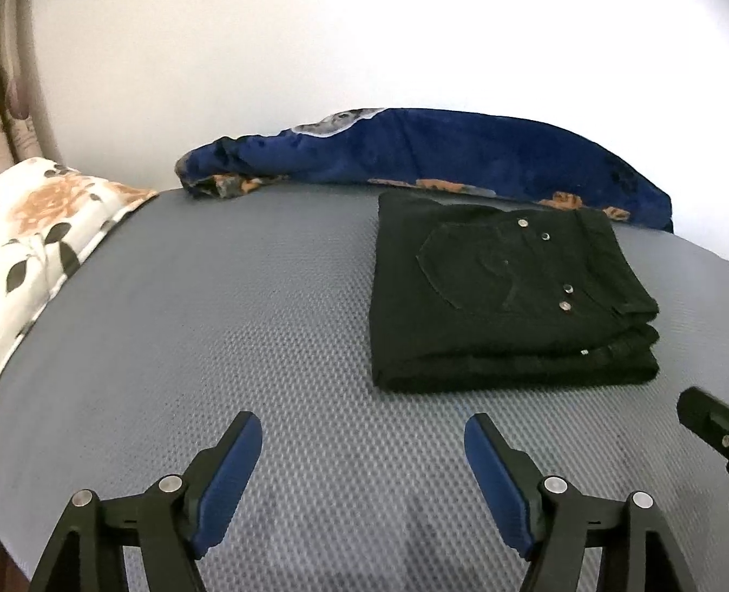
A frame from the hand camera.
| the point at (133, 358) depth from viewpoint | 250 mm |
| the point at (454, 151) or the point at (255, 283) in front | the point at (255, 283) |
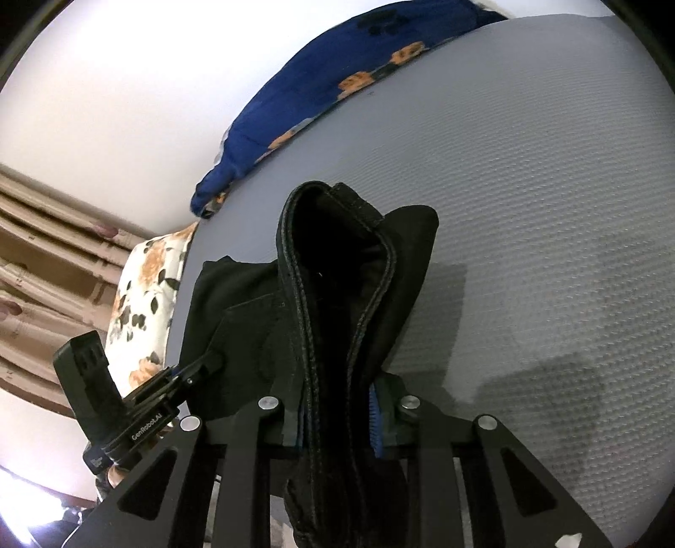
| the point at (499, 343) depth from viewpoint | 132 mm |
| the point at (145, 190) or the point at (241, 254) in front | the point at (241, 254) |
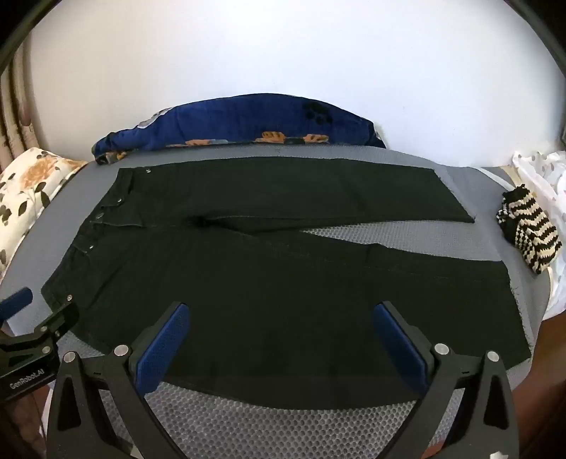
| the point at (433, 359) depth from viewpoint | 55 mm |
